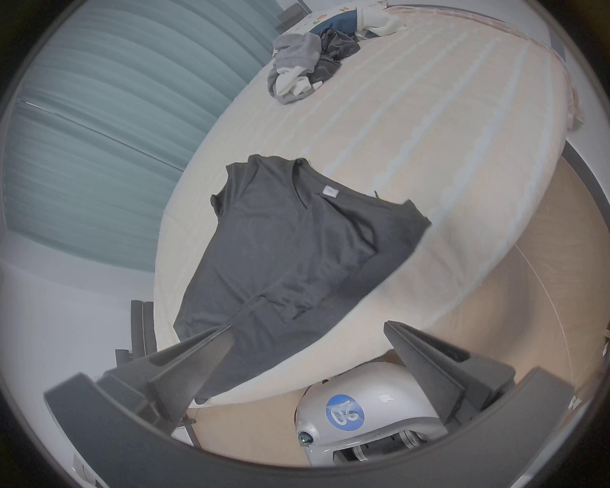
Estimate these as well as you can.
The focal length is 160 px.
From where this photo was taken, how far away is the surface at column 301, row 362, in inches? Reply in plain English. From the viewpoint of this photo, the surface at column 301, row 362 is 7 in away.
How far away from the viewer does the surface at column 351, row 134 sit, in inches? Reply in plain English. From the viewpoint of this photo, the surface at column 351, row 134 is 9 in away.
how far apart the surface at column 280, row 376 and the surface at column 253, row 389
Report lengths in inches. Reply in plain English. Straight-line distance, the surface at column 280, row 376 to the surface at column 253, row 389: 3 in.
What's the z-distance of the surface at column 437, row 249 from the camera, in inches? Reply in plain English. From where the picture was taken, the surface at column 437, row 249 is about 5 in away.
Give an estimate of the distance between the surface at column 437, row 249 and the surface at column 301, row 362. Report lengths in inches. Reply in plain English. The distance of the surface at column 437, row 249 from the surface at column 301, row 362 is about 8 in.
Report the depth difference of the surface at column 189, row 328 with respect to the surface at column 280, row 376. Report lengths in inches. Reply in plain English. The offset in depth of the surface at column 189, row 328 relative to the surface at column 280, row 376 is 7 in.
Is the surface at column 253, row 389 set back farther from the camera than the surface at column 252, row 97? No.
